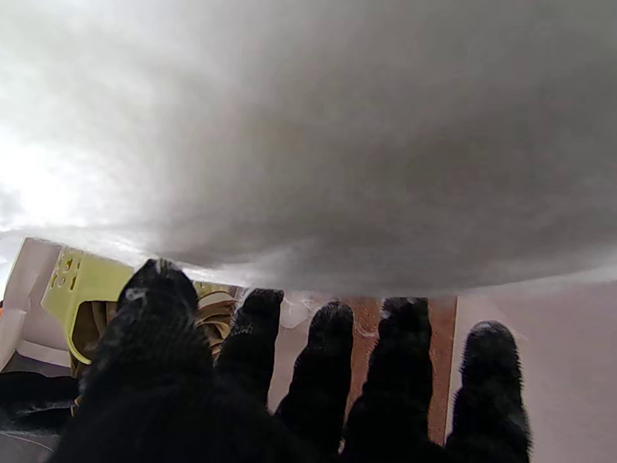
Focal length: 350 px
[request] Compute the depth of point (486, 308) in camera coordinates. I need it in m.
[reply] Approximately 0.407 meters
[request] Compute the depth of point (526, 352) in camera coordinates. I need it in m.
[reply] Approximately 0.380 meters
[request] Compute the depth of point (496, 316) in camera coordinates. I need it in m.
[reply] Approximately 0.401 meters
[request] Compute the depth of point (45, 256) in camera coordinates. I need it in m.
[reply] Approximately 0.838 meters
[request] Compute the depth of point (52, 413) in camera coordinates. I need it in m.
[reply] Approximately 0.295 meters
